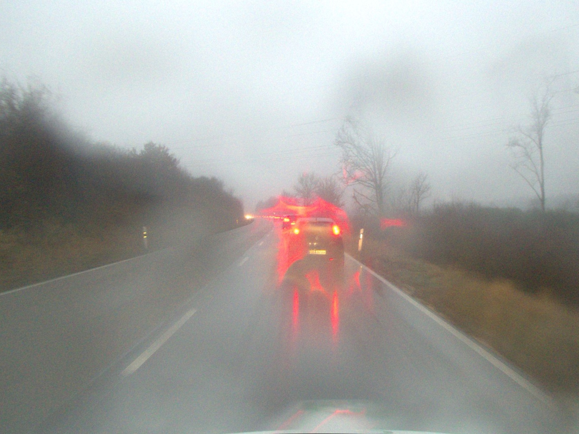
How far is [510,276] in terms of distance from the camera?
16.2 m

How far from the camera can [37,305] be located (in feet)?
32.4

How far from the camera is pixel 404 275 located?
15086mm

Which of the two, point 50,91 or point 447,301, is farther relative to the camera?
point 50,91

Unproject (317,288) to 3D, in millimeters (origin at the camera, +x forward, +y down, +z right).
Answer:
(16088, 1873, 767)

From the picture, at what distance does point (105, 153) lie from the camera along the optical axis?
36175 millimetres

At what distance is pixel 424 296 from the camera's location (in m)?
11.0

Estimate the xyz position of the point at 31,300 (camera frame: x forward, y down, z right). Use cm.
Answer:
(1037, 139, -447)

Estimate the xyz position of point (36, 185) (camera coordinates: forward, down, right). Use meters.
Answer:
(24.43, -1.22, -10.34)

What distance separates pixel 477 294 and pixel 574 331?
3172 mm

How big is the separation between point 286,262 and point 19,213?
11.7 m

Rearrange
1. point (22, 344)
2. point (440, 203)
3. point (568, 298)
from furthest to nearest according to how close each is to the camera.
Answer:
point (440, 203), point (568, 298), point (22, 344)

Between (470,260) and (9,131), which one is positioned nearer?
(470,260)

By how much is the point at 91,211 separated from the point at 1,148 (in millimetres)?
7842

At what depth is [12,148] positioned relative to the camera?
911 inches

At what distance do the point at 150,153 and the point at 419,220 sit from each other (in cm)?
3217

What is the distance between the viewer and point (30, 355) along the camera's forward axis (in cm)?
643

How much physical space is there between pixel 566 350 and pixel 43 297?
28.0 ft

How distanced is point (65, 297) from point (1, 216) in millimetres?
11179

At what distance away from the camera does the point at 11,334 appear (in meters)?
7.63

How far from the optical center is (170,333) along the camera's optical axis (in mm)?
7711

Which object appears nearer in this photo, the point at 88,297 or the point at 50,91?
the point at 88,297

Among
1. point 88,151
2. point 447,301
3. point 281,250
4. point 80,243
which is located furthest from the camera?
point 88,151
